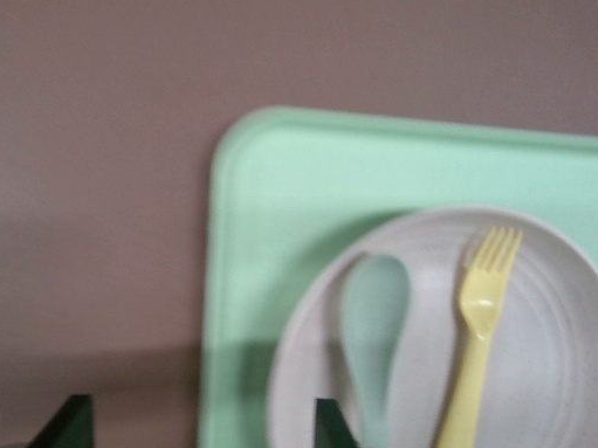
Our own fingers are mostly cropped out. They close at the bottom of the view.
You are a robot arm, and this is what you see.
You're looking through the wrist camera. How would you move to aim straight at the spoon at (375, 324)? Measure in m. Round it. Right: 0.08 m, up: 0.02 m.
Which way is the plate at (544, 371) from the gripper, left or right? Right.
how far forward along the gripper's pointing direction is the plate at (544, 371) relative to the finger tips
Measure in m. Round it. Roughly 0.09 m.
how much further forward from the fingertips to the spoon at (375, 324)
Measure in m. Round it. Roughly 0.07 m.
